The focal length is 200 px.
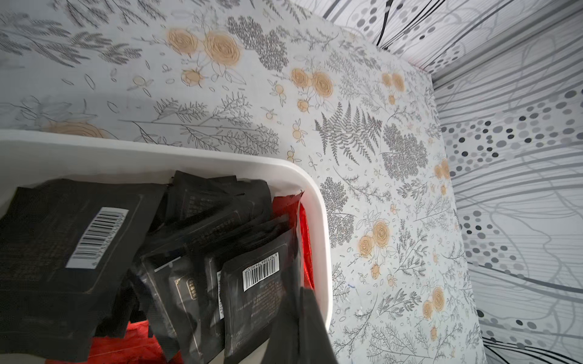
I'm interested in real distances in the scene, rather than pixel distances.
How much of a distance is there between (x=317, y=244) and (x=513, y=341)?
58.5cm

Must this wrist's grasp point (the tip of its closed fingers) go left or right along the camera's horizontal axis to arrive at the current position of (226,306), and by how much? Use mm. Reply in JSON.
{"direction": "left", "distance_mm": 49}

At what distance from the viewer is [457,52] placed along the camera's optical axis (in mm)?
471

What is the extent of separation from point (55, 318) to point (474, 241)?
2.272 ft

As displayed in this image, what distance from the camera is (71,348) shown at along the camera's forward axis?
0.378 feet

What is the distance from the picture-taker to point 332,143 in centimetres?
30.5

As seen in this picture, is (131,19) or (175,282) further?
(131,19)

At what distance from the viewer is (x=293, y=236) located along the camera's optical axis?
0.625 ft

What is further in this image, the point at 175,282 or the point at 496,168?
the point at 496,168

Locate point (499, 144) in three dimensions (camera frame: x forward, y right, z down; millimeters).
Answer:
(459, 460, -82)

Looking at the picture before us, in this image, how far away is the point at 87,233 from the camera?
12.4cm

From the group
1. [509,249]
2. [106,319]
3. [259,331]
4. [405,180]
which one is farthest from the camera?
[509,249]

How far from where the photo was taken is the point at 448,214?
1.463 ft

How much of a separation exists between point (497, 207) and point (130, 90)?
26.93 inches

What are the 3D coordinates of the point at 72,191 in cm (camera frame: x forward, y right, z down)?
(14.1, -15.3, 0.5)

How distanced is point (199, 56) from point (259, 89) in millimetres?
71

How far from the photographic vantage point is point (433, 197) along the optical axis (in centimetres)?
42.6

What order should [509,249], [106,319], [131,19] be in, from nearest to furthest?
1. [106,319]
2. [131,19]
3. [509,249]

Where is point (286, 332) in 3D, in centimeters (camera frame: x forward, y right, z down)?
(6.7, -0.3, 4.6)

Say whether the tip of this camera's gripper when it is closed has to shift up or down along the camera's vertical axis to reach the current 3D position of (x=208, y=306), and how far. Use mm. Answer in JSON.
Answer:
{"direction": "down", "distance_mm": 29}

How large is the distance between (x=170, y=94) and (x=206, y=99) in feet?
0.111

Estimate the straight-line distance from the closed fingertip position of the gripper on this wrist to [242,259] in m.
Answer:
0.066

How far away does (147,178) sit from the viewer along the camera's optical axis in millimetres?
161

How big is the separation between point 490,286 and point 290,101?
0.598 m

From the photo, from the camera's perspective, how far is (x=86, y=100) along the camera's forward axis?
17.2 cm

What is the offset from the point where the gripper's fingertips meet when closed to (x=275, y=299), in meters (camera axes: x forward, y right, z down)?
(0.084, -0.017, 0.045)

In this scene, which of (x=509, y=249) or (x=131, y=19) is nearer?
(x=131, y=19)
